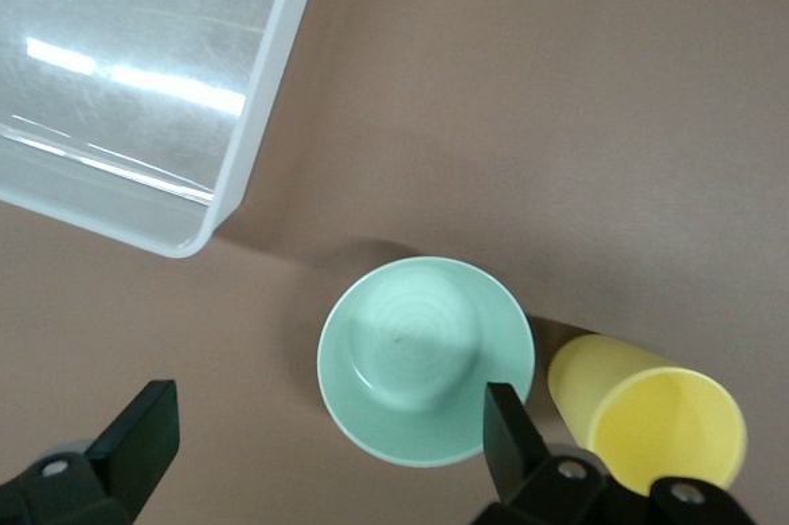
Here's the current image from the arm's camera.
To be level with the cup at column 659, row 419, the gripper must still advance 139 mm.
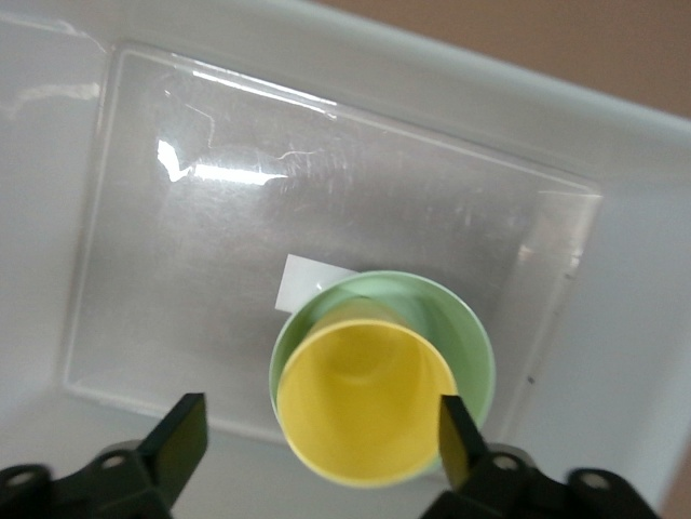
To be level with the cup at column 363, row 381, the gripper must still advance 100 mm.
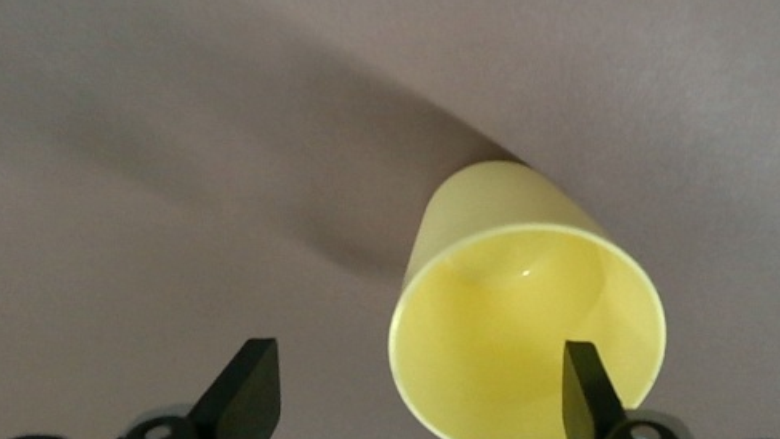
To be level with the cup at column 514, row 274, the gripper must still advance 91 mm.
